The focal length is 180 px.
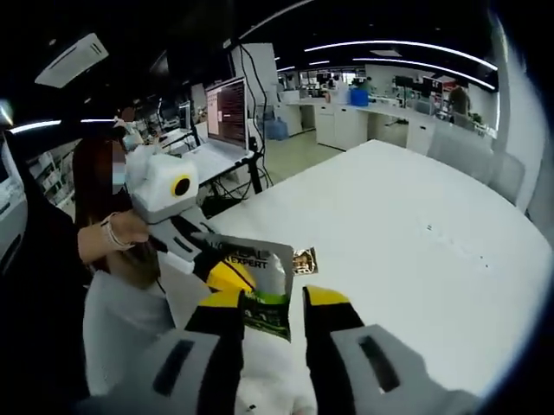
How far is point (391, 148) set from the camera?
78.0 centimetres

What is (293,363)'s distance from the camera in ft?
0.644

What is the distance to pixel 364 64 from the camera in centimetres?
361.1

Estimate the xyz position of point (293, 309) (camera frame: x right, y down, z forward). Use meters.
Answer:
(0.030, 0.176, 0.276)

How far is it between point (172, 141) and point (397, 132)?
403.7 centimetres

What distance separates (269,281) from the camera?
16.7 cm

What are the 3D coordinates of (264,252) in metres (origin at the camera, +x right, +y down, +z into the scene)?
(-0.010, 0.040, 0.161)

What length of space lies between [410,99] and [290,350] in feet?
16.758

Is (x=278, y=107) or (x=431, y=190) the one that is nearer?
(x=431, y=190)

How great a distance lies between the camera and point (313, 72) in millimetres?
4307

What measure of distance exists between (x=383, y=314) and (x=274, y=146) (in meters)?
3.232

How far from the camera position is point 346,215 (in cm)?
44.4

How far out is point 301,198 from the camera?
535 millimetres

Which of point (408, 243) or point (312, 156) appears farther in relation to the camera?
point (312, 156)

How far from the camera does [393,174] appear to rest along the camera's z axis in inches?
22.49

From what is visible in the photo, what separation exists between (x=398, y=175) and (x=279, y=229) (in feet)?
1.610

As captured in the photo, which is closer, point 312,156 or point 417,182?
point 417,182

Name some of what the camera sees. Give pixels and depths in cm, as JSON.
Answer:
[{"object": "flat sachet", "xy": [254, 285], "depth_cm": 17.7}]
